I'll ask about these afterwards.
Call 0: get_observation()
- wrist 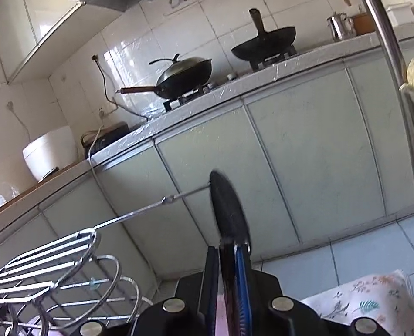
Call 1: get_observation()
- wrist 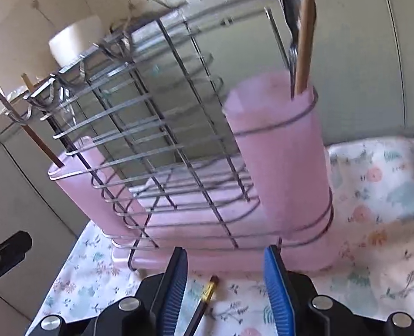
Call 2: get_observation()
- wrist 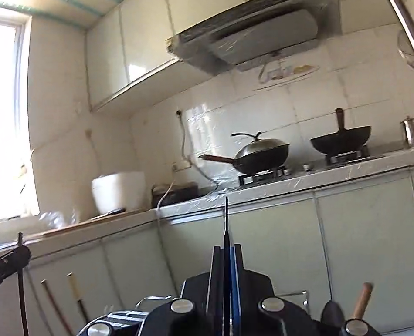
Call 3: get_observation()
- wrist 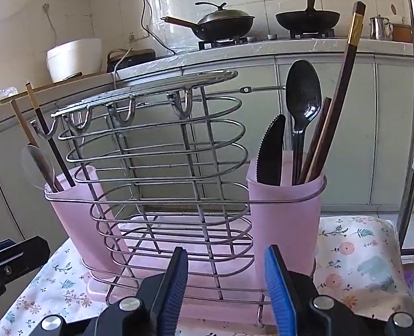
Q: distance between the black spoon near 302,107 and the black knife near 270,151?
About 0.05 m.
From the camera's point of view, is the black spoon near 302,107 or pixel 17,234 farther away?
Pixel 17,234.
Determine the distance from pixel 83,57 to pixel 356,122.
About 1.30 m.
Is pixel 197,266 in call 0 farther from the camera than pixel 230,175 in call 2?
No.
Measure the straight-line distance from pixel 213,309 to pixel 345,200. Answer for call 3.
About 1.03 m.
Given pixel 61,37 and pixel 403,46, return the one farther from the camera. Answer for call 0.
Pixel 61,37.
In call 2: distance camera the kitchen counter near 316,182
About 0.93 m.
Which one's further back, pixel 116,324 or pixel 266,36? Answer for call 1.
Pixel 266,36.
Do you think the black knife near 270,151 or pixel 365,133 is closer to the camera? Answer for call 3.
The black knife near 270,151.
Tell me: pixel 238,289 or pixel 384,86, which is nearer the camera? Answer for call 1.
Pixel 238,289.
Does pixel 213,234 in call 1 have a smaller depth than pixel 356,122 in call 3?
Yes.
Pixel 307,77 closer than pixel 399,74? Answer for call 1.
Yes.
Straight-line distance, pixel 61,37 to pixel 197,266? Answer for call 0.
About 1.49 m.
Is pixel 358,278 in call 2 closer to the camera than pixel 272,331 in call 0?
No.
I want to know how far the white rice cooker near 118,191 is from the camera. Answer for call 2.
About 1.37 m.
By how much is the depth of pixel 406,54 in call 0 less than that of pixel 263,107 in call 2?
0.89 m.
